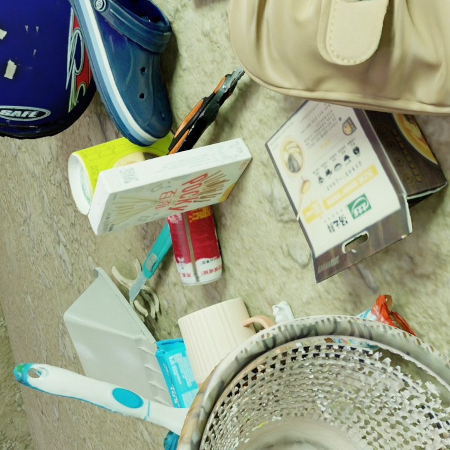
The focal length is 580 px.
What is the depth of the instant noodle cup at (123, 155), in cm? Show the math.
Edges: (75, 204), (171, 131)
Actual span ≈ 15.1 cm
Apparent span = √((171 - 75)² + (204 - 131)²) = 121 px
Distance from the camera = focal length × actual span / apparent span = 580 × 15.1 / 121 = 72.4 cm
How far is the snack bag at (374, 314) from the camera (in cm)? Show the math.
Edges: (325, 341), (392, 297)
Actual span ≈ 6.5 cm
Apparent span = √((392 - 325)² + (341 - 297)²) = 80 px
Distance from the camera = focal length × actual span / apparent span = 580 × 6.5 / 80 = 47.1 cm
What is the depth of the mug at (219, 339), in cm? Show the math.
Edges: (192, 370), (285, 301)
Actual span ≈ 12.8 cm
Apparent span = √((285 - 192)² + (370 - 301)²) = 116 px
Distance from the camera = focal length × actual span / apparent span = 580 × 12.8 / 116 = 64.0 cm
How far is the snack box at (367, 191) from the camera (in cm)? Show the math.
Edges: (308, 100), (383, 249)
Actual span ≈ 12.3 cm
Apparent span = √((383 - 308)² + (249 - 100)²) = 167 px
Distance from the camera = focal length × actual span / apparent span = 580 × 12.3 / 167 = 42.7 cm
